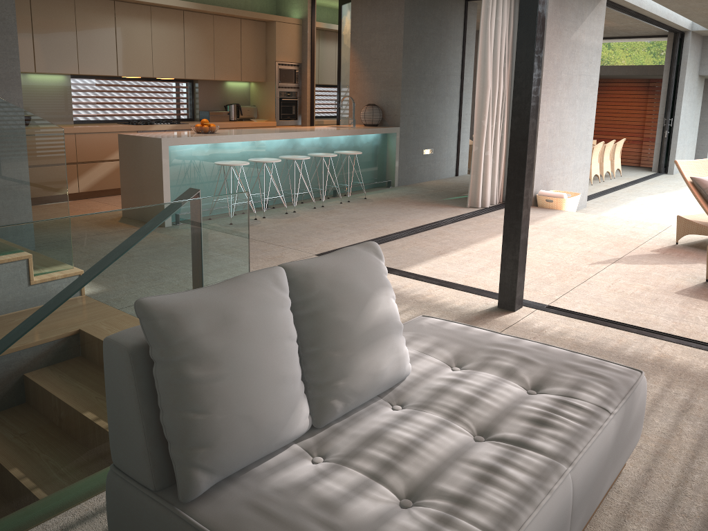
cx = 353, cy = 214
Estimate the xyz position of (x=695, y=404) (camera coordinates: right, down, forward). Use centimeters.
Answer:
(158, 88, 282)

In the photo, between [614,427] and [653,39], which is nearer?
[614,427]

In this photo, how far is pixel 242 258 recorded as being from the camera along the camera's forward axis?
2.47 meters

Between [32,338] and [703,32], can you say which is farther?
[703,32]

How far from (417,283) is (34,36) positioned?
5574 millimetres

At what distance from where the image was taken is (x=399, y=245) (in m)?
5.76

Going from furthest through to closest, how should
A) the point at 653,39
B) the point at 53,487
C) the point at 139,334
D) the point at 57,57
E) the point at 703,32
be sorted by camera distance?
1. the point at 653,39
2. the point at 703,32
3. the point at 57,57
4. the point at 53,487
5. the point at 139,334

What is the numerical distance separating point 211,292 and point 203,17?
26.7 feet

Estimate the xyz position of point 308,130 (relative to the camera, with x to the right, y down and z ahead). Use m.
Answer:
(-0.59, -1.08, 7.90)

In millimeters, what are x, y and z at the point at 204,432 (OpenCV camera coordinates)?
(-359, 523, 1465)

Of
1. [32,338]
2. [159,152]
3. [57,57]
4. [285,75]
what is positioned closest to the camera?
[32,338]

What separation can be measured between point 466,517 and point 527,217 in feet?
8.96

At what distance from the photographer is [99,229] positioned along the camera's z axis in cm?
197

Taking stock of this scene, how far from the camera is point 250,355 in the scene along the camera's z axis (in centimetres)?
157

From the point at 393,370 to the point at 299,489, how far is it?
591 millimetres

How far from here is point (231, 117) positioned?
976 cm

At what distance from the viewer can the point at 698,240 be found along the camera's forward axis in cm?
625

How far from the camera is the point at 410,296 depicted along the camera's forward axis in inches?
167

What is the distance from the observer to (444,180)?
402 inches

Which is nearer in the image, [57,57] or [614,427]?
[614,427]

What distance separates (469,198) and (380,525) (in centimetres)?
647

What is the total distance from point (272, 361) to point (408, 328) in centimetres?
111

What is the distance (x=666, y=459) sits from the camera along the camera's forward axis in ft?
7.83
